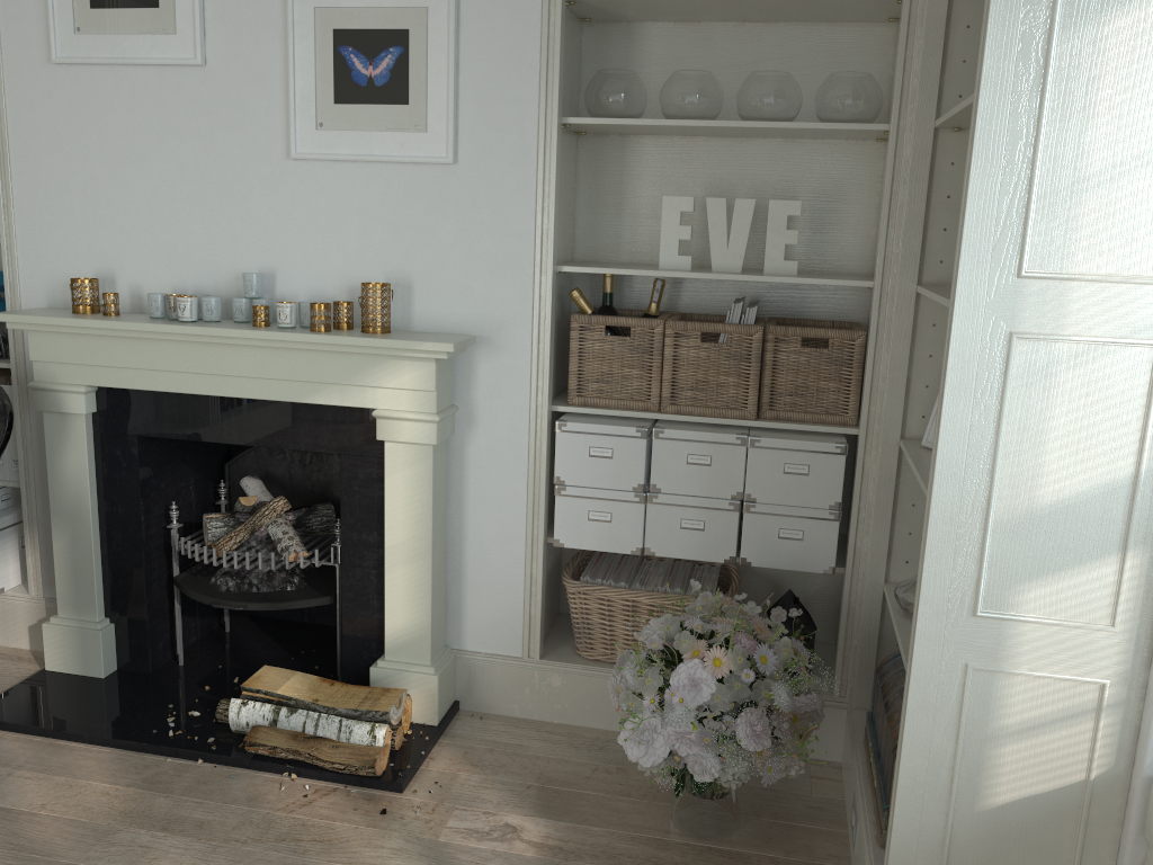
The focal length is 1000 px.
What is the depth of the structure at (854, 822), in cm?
245.6
